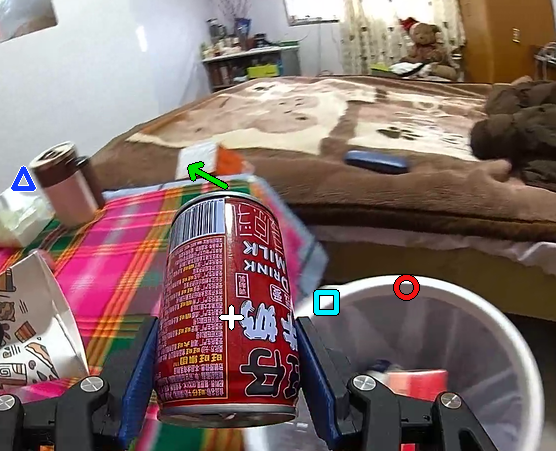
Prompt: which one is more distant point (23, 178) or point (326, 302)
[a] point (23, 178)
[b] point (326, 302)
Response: a

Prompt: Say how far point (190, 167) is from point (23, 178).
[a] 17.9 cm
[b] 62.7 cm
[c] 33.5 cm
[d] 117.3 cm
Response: d

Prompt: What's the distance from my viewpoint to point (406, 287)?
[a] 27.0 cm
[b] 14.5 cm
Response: a

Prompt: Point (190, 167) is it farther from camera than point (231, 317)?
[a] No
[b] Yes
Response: b

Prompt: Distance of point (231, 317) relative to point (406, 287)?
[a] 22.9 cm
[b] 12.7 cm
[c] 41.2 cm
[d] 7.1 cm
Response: a

